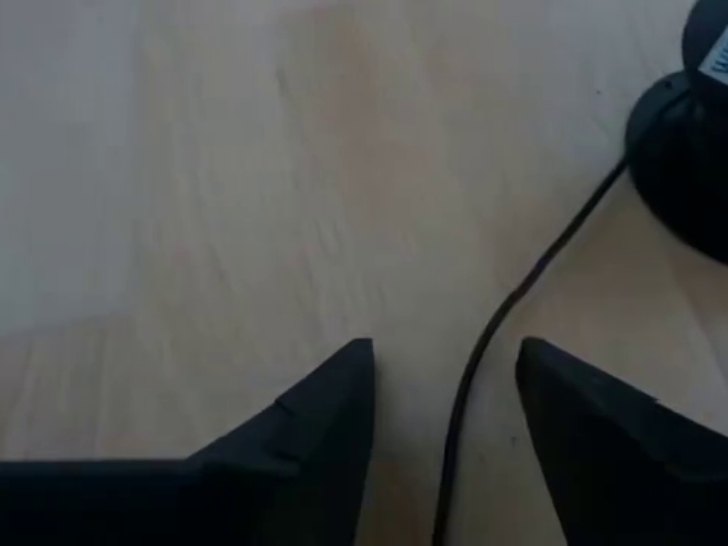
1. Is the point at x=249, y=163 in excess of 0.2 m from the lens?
no
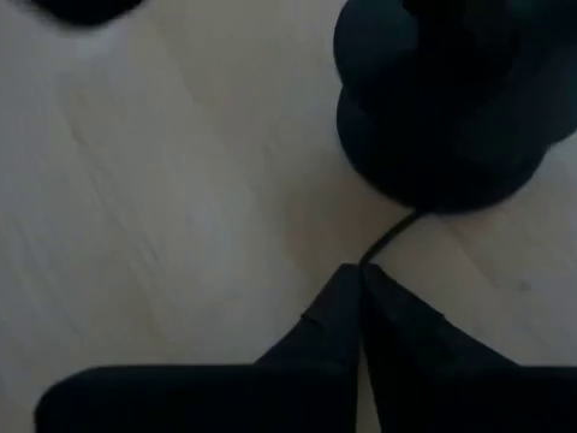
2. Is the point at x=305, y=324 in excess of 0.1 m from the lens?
no
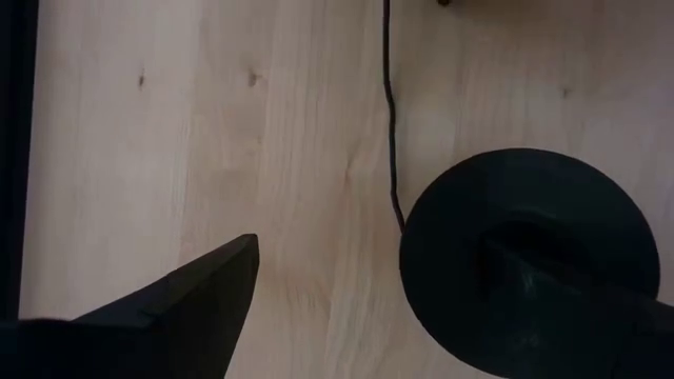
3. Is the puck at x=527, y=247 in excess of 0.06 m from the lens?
yes
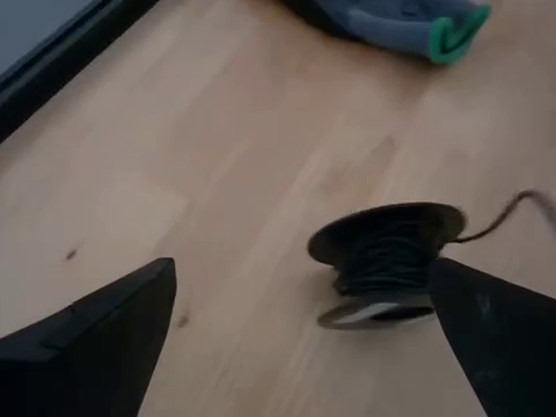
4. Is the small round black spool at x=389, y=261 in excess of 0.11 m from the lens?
yes
